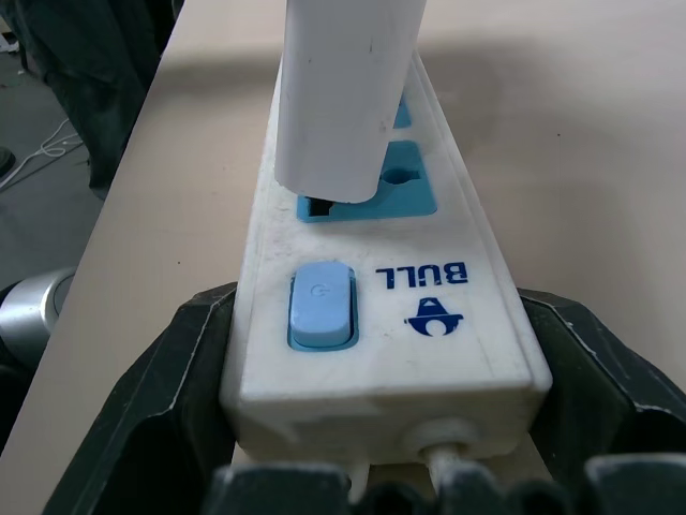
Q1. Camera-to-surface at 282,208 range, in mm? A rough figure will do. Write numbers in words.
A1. ninety-five millimetres

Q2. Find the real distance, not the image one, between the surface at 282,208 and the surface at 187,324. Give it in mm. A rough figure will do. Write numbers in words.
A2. thirty-six millimetres

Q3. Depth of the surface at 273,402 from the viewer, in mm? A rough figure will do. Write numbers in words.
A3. sixty-six millimetres

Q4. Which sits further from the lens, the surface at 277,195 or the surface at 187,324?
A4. the surface at 277,195

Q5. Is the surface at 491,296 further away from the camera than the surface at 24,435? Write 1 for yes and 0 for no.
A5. 0

